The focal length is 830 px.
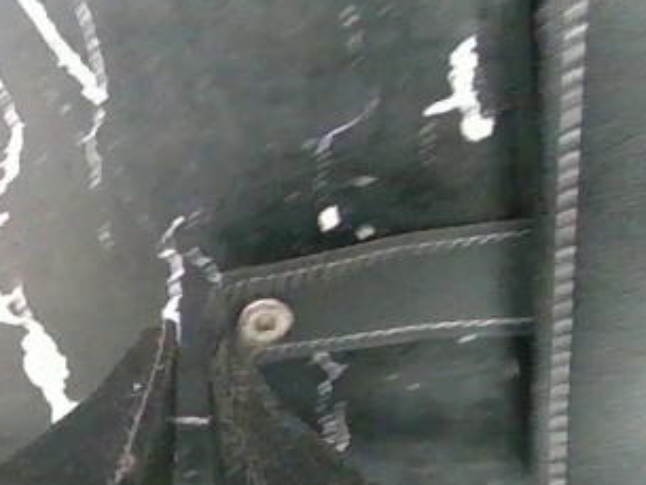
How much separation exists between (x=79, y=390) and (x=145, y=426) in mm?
79

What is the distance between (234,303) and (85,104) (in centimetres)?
4.6

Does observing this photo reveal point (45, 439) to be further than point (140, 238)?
No

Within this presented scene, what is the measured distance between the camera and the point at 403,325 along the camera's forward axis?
0.505 feet

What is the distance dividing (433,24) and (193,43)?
0.129 ft

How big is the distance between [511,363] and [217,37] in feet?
0.256

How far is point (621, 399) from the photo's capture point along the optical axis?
142mm

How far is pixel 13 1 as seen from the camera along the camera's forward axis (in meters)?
0.141

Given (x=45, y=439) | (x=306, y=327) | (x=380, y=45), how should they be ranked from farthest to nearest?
1. (x=306, y=327)
2. (x=380, y=45)
3. (x=45, y=439)

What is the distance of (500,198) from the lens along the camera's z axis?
0.145m

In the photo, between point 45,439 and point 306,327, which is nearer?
point 45,439

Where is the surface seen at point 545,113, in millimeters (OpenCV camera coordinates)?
(34, -20, 135)

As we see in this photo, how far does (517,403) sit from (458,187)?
0.143 ft

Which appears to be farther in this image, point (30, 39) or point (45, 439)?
point (30, 39)

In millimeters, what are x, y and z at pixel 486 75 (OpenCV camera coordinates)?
(25, -27, 137)

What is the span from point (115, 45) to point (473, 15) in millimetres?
60

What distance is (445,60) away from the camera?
0.137m

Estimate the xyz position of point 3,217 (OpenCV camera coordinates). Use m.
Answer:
(-0.063, -0.005, 0.158)

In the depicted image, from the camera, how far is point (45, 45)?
0.143m

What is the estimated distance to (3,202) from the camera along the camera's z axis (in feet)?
0.515

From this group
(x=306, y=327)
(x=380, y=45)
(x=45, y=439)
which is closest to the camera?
(x=45, y=439)

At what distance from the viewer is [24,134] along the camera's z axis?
15.1cm

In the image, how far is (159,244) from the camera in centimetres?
15.6
